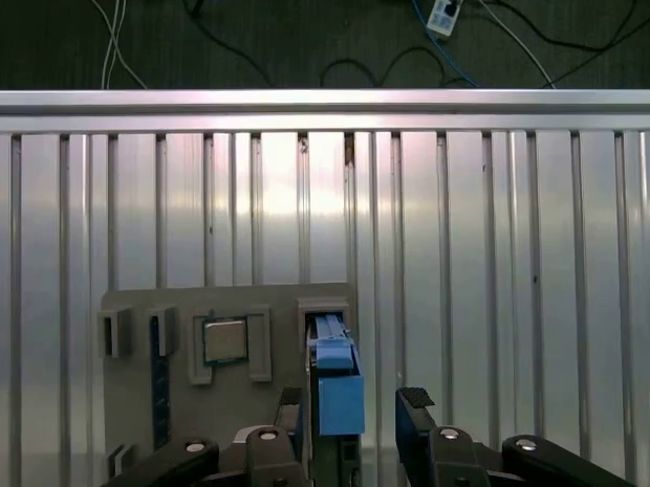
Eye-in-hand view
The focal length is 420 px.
Query: What's the depth to the spot at (513, 24)? A rough figure will do.
Result: Approximately 48 in.
Query: What's the distance from my viewpoint to the spot at (545, 324)? A rough figure will do.
Result: The camera is 14 in from the spot at (545, 324).
Query: In terms of depth, which comes first from the camera: the spot at (371, 43) or the spot at (527, 295)?
Result: Should be the spot at (527, 295).
Query: Estimate the real-world distance between the spot at (635, 134) and the spot at (527, 295). A rough figure will do.
Result: The distance is about 7 in.
